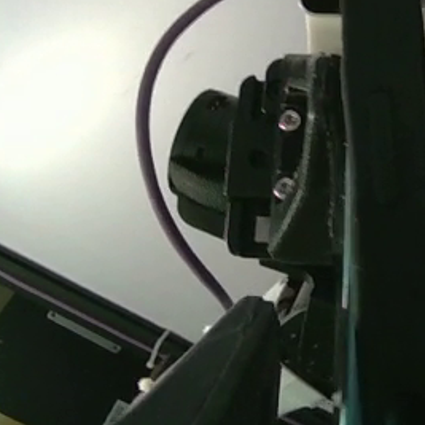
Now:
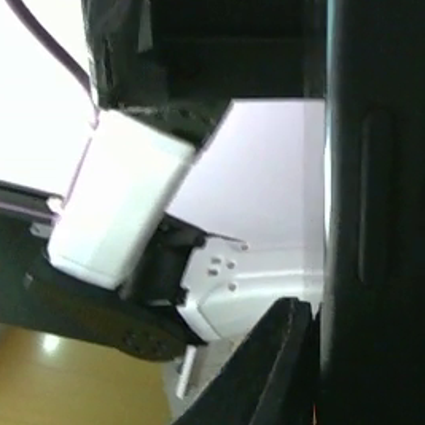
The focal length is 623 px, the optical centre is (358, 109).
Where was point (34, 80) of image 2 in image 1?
[101, 175]
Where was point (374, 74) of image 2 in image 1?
moved
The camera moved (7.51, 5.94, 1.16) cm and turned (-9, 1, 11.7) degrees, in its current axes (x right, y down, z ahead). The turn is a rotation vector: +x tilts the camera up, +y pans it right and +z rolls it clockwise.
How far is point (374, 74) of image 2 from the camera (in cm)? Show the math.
Same point in image 1: it moved, so can't triangulate
Depth ≈ 6.6 cm
